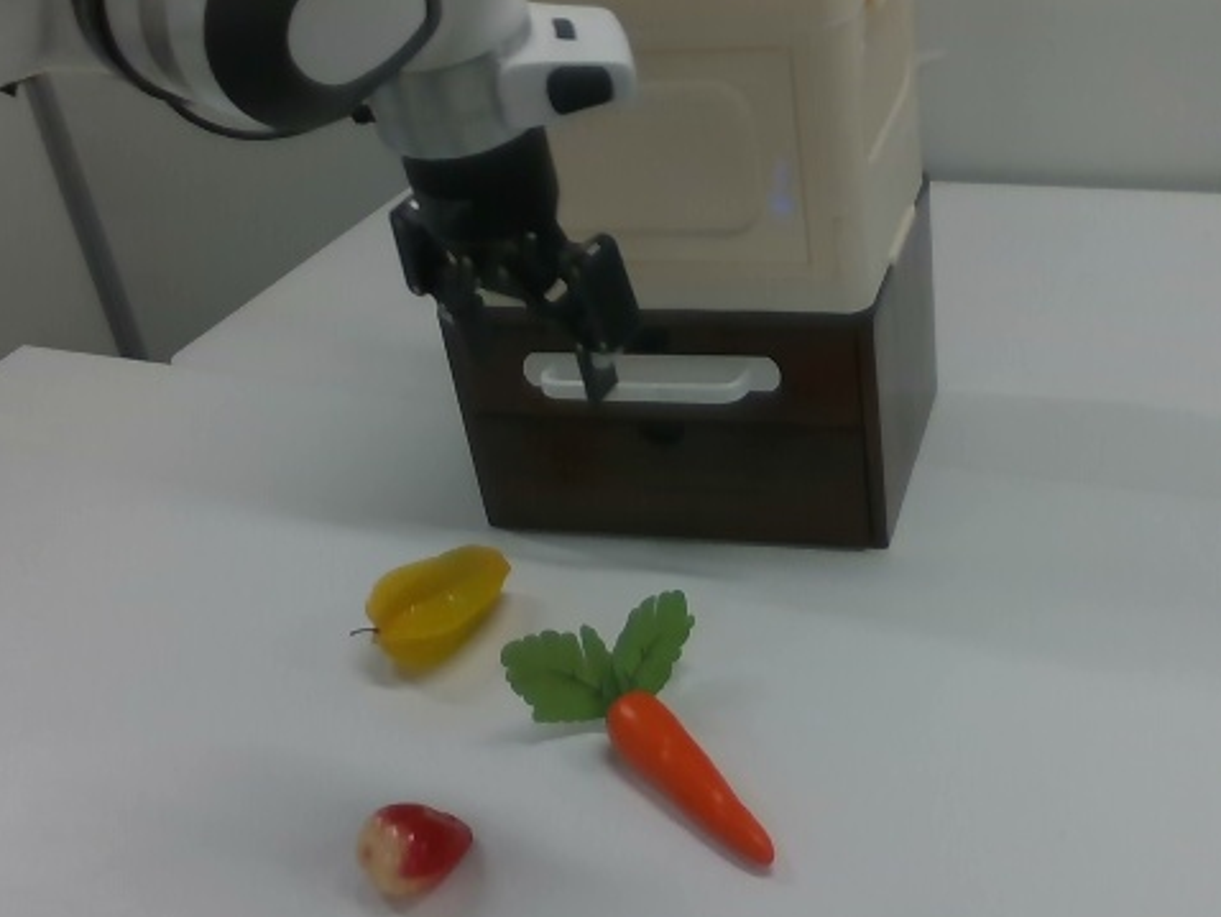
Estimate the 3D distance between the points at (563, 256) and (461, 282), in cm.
7.6
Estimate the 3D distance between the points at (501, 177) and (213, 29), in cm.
18.0
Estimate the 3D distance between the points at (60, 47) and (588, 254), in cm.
26.3
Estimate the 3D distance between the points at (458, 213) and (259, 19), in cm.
17.6
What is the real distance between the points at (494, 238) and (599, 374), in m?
0.104
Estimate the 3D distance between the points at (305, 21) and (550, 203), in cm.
19.8
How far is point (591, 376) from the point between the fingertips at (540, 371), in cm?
5.3
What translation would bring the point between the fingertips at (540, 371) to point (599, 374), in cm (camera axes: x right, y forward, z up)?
3.7, -4.3, -0.5
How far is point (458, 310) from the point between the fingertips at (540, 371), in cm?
5.8
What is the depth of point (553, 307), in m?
0.829
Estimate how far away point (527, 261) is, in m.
0.819
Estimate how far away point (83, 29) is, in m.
0.686
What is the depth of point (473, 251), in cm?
83.6
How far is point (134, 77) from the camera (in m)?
0.703
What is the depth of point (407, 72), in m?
0.723
